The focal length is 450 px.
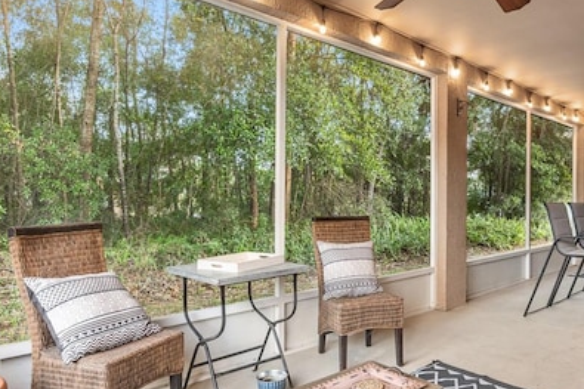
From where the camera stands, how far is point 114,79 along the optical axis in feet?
9.22

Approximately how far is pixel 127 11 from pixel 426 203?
305 centimetres

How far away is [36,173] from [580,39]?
438cm

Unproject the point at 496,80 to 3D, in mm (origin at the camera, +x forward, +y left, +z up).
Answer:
(5239, -2492, 1388)

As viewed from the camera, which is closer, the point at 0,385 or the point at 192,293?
the point at 0,385

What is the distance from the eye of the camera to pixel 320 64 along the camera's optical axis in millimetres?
3745

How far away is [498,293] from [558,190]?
2.65 m

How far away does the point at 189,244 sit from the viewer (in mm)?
3059

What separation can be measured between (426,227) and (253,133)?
2.14m

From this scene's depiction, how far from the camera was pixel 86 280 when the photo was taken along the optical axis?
233 centimetres

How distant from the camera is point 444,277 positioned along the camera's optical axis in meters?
4.39

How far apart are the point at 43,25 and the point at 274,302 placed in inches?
84.1

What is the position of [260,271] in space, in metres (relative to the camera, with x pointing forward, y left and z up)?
(2.61, 0.16, -0.44)

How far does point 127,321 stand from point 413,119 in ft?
10.5

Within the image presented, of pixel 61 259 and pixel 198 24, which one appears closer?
pixel 61 259

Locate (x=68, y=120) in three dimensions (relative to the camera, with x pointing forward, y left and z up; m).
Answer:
(2.69, 1.19, 0.40)

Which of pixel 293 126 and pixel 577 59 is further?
pixel 577 59

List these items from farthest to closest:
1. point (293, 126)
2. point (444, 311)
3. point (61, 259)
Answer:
point (444, 311) → point (293, 126) → point (61, 259)

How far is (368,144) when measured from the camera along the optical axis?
4.05m

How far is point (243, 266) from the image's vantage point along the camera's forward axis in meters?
2.56

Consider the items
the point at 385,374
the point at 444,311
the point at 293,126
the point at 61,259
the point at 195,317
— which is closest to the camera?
the point at 385,374

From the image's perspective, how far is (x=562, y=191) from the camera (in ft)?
22.3

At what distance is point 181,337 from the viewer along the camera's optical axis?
7.95 ft
